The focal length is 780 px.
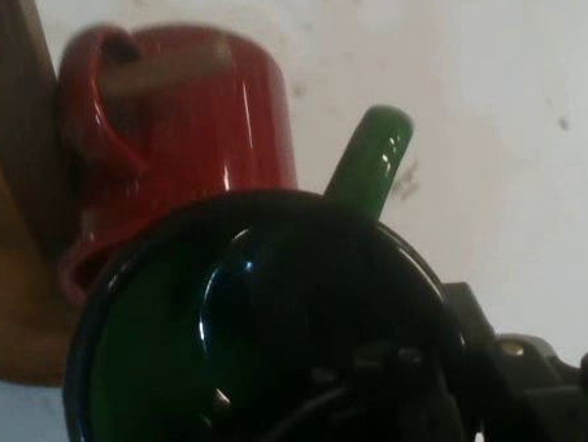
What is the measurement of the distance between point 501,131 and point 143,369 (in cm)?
28.5

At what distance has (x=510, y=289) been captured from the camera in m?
0.393

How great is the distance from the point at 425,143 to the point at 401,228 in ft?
0.165

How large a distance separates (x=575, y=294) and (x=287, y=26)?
20.6cm

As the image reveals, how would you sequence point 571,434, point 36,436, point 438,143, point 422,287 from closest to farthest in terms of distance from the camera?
point 571,434
point 422,287
point 36,436
point 438,143

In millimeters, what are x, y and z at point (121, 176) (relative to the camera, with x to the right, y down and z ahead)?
(-55, -14, 252)

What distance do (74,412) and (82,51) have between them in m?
0.120

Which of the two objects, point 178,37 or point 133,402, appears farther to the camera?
point 178,37

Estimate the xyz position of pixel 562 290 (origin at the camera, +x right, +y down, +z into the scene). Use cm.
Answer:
(13.5, 3.5, 39.7)

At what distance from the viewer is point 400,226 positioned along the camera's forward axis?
397 mm

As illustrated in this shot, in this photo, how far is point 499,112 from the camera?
0.427 metres

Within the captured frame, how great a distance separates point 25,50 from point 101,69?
4.1cm

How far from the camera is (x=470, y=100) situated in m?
0.427

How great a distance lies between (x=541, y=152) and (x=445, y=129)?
0.053 meters

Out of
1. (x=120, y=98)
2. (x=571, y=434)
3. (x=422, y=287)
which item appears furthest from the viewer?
(x=120, y=98)

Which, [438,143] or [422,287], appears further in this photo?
[438,143]

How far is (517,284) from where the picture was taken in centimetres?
39.5

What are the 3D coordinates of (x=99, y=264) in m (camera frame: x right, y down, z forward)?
(-0.065, 0.015, 0.264)

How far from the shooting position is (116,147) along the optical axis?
24.2 cm

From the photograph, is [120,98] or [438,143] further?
[438,143]

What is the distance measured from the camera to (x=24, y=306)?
35.4cm

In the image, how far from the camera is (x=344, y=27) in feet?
1.419

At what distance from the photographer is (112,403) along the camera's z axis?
18.7cm
